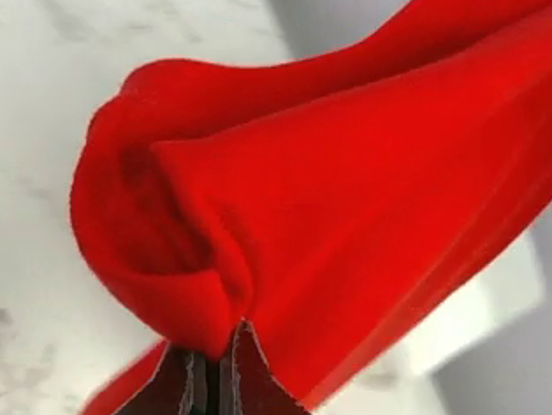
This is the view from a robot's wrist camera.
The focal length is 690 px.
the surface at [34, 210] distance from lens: 480 mm.
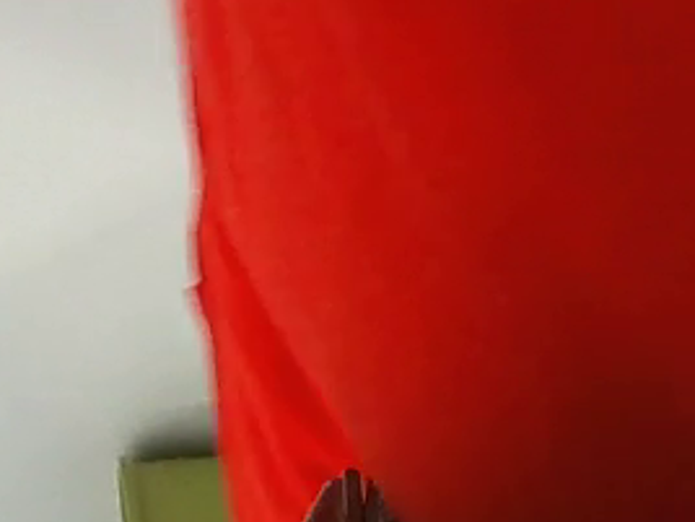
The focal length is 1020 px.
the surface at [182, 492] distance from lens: 923 mm.
